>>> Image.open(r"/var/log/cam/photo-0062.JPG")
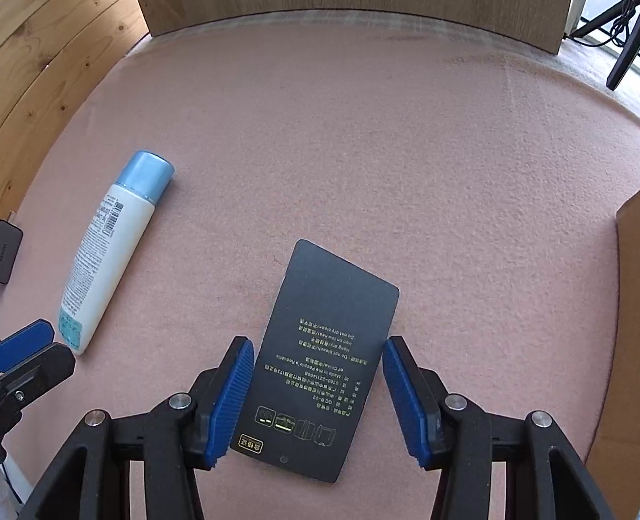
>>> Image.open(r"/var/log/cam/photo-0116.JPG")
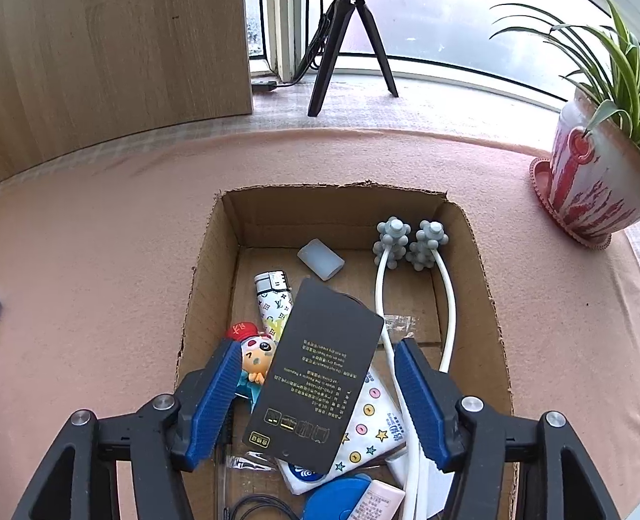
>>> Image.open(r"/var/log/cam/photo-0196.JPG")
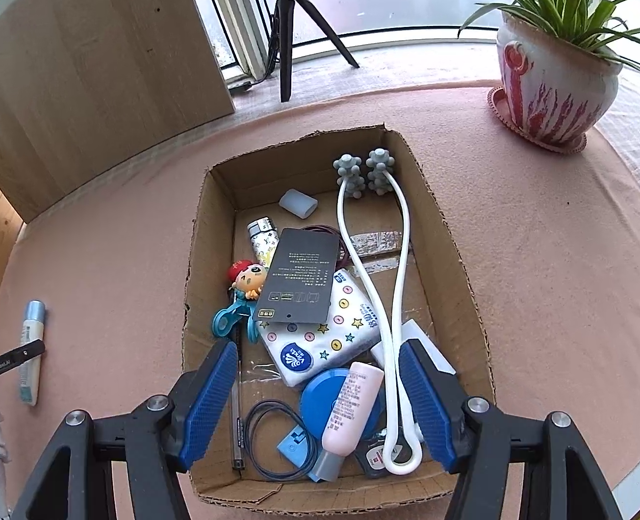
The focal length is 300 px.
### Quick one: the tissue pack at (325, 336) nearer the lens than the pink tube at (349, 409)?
No.

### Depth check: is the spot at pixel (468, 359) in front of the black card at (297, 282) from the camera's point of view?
Yes.

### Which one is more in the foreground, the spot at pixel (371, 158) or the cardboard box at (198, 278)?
The cardboard box at (198, 278).

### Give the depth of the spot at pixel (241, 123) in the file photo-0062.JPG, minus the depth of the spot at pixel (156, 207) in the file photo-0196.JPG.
-13.3 centimeters.

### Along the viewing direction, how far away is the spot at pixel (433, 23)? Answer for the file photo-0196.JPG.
43.9 centimeters.

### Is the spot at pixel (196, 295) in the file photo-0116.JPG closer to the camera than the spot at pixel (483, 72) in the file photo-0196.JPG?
Yes.

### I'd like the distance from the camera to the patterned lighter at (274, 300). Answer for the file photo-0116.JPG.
19.7 centimeters.

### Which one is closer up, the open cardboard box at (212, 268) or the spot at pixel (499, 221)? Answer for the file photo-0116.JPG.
The open cardboard box at (212, 268).

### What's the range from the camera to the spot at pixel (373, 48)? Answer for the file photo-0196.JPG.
45.5 centimeters.

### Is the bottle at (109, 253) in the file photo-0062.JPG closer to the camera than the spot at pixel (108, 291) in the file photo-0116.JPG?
Yes.

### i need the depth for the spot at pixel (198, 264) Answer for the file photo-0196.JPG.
20.3 centimeters.

